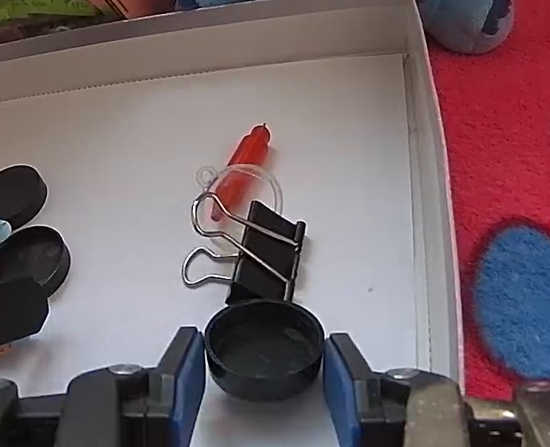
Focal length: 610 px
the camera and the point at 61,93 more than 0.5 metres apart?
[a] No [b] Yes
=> a
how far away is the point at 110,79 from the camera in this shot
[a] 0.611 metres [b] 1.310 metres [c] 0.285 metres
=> c
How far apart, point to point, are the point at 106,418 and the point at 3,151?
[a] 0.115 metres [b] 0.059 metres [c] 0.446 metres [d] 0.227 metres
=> d
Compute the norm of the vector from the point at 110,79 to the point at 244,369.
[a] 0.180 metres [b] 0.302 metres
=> a
